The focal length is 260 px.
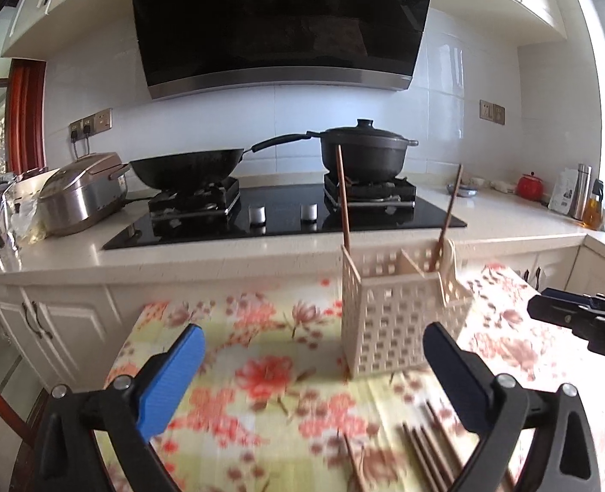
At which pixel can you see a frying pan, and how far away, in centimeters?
(187, 171), 53.2 centimeters

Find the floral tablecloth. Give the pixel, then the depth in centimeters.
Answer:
(247, 356), 33.7 centimeters

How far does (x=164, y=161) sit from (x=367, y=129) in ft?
1.576

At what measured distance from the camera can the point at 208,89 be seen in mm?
752

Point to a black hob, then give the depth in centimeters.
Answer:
[281, 221], 53.5 centimeters

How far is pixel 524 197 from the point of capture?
2.843ft

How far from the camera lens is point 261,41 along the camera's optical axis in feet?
2.034

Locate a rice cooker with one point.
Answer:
[82,191]

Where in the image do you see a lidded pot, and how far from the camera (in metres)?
[365, 152], 0.573 metres

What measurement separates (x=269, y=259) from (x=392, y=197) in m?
0.382

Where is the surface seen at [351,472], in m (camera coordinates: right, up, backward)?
(0.044, -0.215, -0.181)

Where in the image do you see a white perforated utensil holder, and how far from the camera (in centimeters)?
(395, 313), 24.8 centimeters

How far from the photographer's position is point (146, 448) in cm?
4.2

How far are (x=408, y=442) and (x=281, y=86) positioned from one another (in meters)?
1.009

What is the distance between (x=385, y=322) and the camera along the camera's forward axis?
25.6cm

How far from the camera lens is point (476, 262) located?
473 millimetres

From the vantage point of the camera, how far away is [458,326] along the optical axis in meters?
0.268

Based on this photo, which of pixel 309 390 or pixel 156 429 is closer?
pixel 156 429

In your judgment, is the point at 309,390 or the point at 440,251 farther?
the point at 440,251

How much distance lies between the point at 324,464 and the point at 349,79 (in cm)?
95.6

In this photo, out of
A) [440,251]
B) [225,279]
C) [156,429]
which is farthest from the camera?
[225,279]

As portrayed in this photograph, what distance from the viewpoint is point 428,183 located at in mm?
988

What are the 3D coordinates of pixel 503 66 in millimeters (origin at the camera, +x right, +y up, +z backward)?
(967, 895, -776)
